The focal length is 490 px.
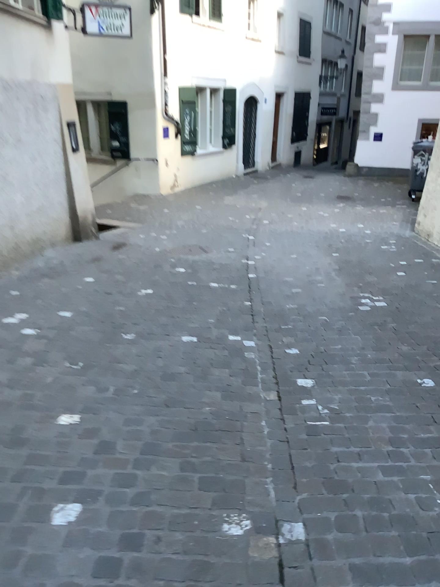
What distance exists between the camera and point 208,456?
2131 mm

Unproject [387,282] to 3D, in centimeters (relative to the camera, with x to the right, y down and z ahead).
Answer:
(172, -5, 499)

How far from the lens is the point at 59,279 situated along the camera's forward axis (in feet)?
16.3

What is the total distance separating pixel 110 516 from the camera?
5.72ft

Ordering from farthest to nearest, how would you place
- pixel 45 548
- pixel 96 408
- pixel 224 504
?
pixel 96 408, pixel 224 504, pixel 45 548

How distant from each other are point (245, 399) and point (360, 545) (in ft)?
3.68

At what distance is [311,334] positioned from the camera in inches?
144

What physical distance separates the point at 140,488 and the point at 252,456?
1.70 feet

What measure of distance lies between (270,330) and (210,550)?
2262 mm

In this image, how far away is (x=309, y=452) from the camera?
7.16 ft

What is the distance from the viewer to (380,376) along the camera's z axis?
2957 millimetres

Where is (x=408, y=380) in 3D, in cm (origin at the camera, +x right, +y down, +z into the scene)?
(112, 56, 290)

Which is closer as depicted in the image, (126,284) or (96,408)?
(96,408)

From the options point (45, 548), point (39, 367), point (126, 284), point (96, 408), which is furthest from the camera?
point (126, 284)

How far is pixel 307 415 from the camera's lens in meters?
2.50

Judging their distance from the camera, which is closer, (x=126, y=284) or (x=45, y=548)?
(x=45, y=548)

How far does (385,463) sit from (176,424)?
3.18 ft

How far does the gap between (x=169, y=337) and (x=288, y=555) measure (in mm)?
2094

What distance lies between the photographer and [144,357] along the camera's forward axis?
10.4 feet

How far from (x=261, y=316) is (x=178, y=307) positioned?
73cm

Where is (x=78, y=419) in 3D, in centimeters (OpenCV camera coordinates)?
(-68, 64, 236)

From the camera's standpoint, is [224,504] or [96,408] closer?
[224,504]

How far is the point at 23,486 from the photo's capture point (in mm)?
1862
